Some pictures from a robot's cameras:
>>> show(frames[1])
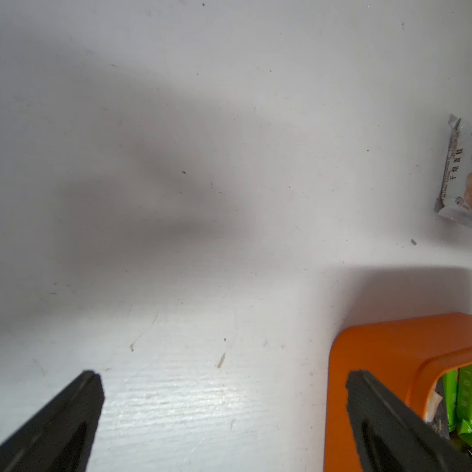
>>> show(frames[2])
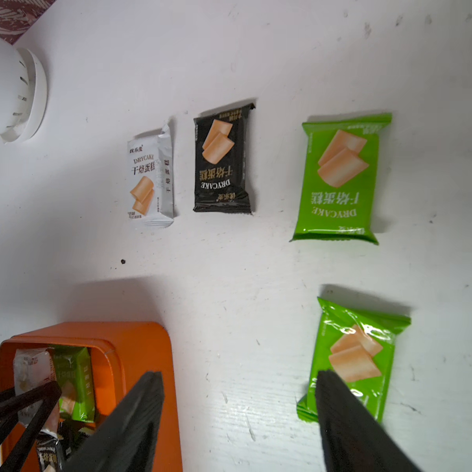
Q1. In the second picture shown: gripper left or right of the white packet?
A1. right

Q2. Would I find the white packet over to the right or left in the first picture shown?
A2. right

